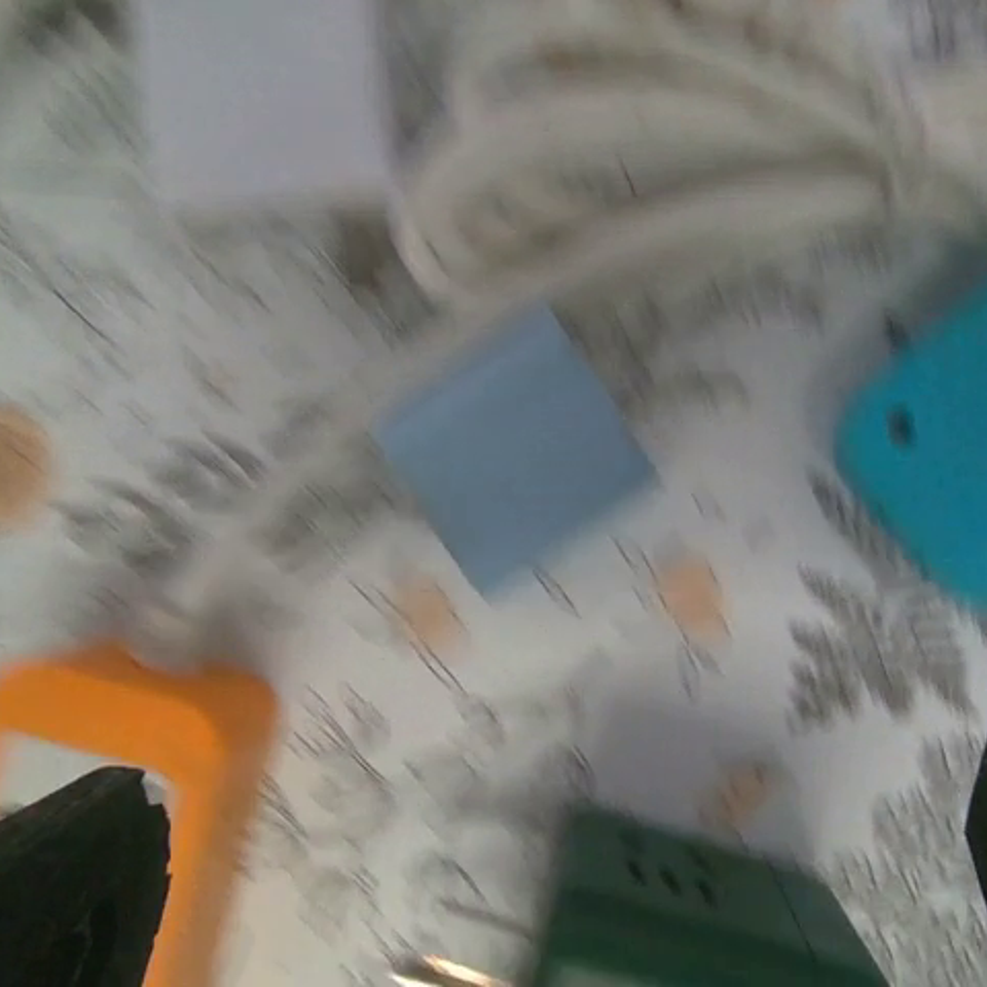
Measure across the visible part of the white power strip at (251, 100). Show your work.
Actual size ≈ 4.7 cm
Endpoints: (146, 109), (380, 91)
Apparent size = √((380 - 146)² + (109 - 91)²) = 235 px
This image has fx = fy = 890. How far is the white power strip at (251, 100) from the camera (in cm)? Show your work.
Depth = focal length × actual size / apparent size = 890 × 4.7 / 235 = 17.8 cm
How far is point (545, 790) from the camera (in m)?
0.190
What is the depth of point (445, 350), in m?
0.179
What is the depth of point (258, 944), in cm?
19.1
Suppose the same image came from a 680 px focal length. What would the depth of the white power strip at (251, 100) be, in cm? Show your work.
Depth = focal length × actual size / apparent size = 680 × 4.7 / 235 = 13.6 cm
